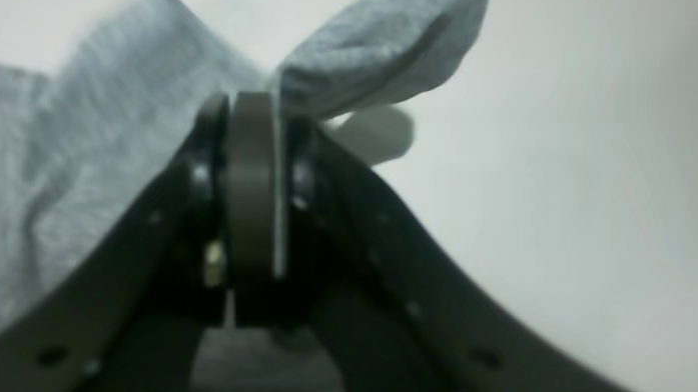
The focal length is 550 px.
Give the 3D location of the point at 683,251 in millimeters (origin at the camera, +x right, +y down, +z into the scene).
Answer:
(112, 18, 196)

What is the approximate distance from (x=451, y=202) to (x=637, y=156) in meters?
0.066

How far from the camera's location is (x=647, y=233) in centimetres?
19.5

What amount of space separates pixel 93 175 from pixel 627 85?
186mm

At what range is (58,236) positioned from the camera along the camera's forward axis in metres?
0.172

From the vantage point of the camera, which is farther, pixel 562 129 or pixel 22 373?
pixel 562 129

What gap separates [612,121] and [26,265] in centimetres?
20.3

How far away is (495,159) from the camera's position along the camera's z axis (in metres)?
0.194

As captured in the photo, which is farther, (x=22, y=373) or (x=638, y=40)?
(x=638, y=40)

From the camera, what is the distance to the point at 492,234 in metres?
0.192

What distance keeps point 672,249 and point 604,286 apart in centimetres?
2.7

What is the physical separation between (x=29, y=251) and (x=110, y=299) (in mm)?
131

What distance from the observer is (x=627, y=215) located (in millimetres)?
195

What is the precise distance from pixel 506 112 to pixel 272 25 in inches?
3.48

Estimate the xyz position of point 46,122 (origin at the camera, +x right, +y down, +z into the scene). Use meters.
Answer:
(-0.101, -0.025, 0.174)

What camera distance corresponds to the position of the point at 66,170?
0.175 m

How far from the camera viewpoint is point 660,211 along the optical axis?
196 millimetres

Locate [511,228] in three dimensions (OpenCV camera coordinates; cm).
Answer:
(5.4, 1.1, 19.3)

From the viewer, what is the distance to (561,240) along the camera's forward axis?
0.193 m

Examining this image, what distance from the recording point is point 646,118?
0.652ft
